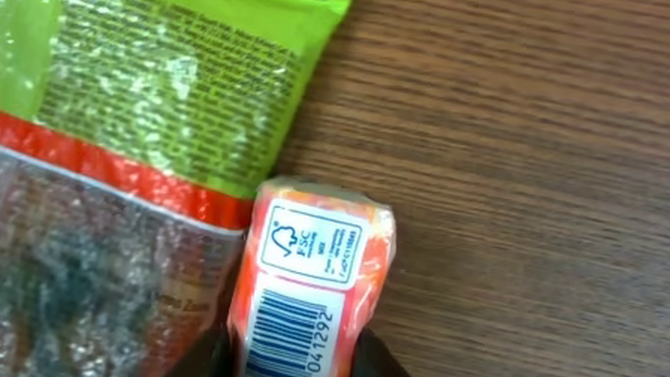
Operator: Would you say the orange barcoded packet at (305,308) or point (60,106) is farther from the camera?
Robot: point (60,106)
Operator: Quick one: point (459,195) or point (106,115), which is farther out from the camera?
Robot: point (459,195)
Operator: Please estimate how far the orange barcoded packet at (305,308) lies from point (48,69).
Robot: 8.8 centimeters
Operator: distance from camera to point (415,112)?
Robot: 13.9 centimeters
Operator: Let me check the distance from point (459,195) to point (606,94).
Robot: 4.9 centimeters
